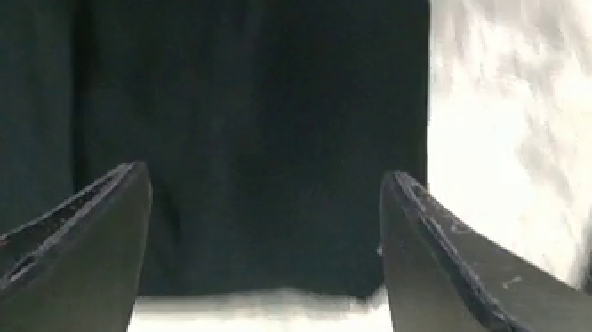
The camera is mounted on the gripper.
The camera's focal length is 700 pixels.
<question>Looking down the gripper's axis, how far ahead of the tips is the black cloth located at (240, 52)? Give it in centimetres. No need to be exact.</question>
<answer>11</answer>
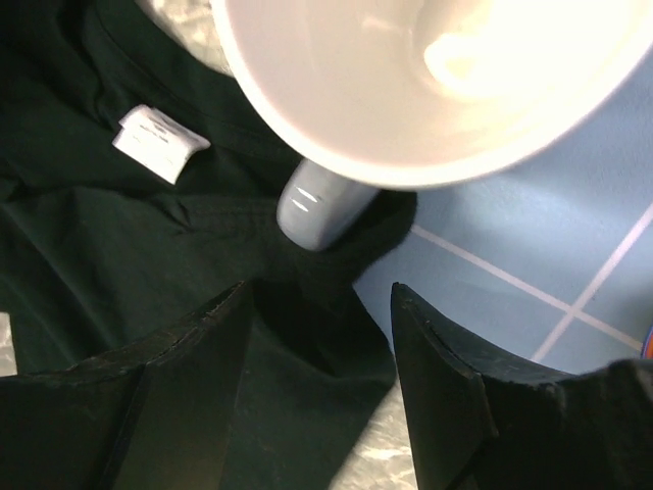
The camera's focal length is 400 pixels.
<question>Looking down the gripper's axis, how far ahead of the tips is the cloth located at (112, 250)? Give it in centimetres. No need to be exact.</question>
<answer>4</answer>
